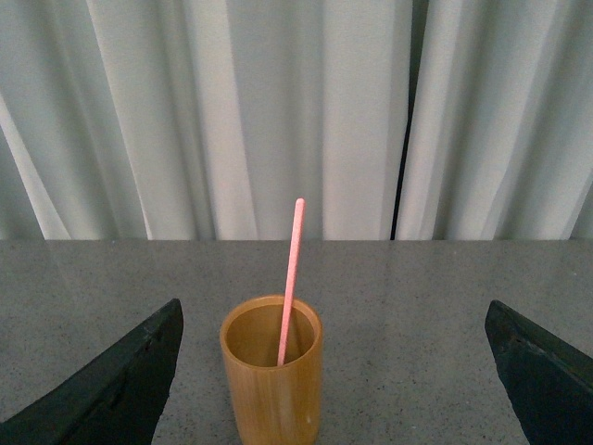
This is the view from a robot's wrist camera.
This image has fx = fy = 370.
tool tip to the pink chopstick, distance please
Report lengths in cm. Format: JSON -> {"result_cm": 21.9}
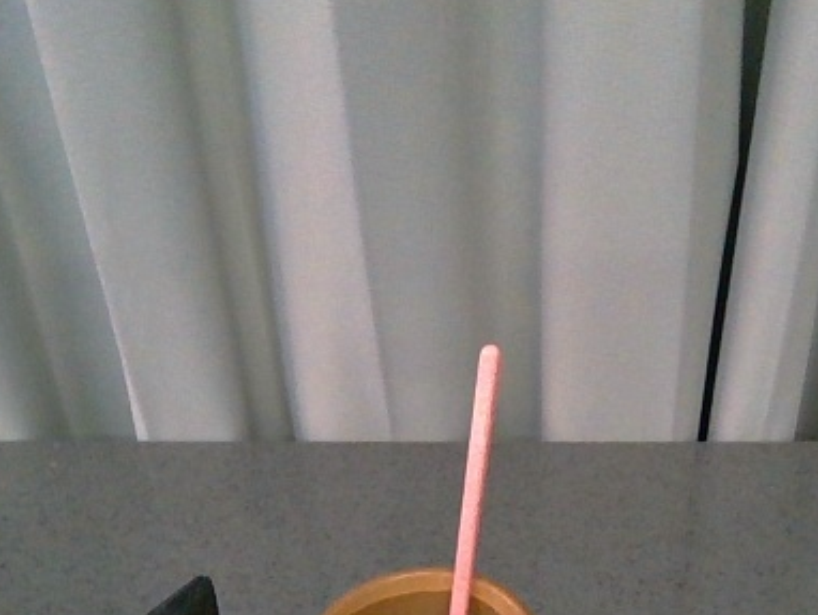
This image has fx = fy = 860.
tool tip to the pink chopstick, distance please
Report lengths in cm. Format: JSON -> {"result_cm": 20.9}
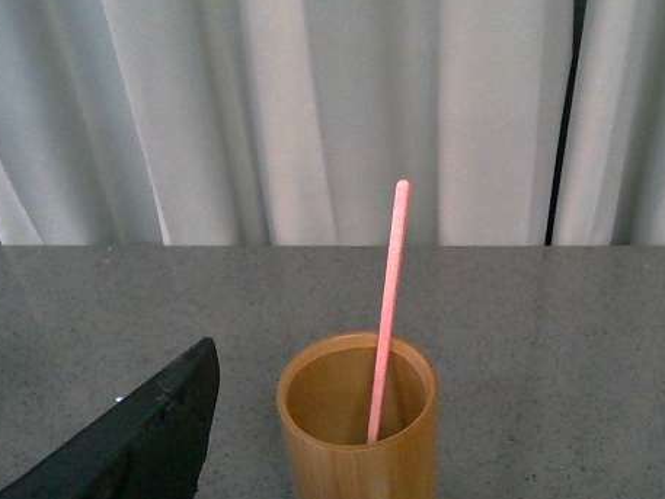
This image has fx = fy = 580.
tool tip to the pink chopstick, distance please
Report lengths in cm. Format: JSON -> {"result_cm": 21.7}
